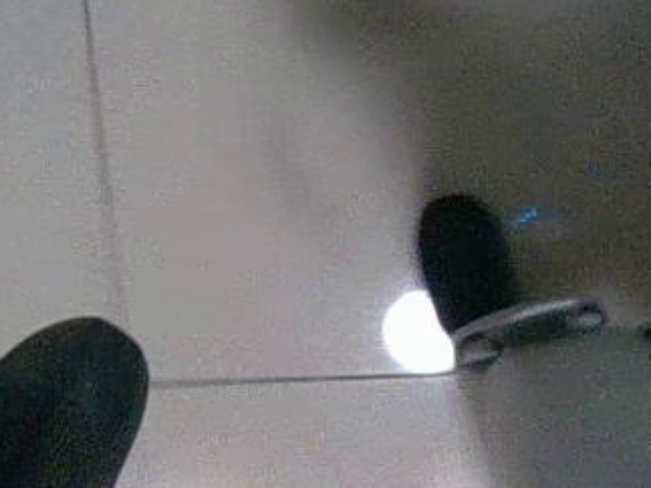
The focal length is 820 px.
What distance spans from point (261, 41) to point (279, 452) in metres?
0.321

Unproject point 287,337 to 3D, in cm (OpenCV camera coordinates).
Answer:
(-3.0, 7.4, 64.5)

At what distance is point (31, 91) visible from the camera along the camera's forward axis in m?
0.644

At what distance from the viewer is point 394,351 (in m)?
0.636

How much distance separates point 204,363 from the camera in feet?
2.154

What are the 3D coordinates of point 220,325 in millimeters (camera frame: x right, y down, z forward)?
(-83, 65, 651)

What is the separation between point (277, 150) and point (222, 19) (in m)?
0.103

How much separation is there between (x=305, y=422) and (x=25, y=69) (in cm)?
35.0

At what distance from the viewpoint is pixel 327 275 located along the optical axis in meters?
0.635

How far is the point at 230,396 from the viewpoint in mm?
657

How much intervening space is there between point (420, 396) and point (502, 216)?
0.153 m

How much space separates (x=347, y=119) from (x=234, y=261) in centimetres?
13.9

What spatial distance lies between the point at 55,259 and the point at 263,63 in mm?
228

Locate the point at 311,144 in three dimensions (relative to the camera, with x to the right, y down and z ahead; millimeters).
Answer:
(-10, -74, 623)

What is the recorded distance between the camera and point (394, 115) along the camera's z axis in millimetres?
613

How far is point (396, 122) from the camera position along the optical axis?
61.3cm

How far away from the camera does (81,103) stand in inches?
25.18

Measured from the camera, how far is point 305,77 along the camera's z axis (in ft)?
2.021
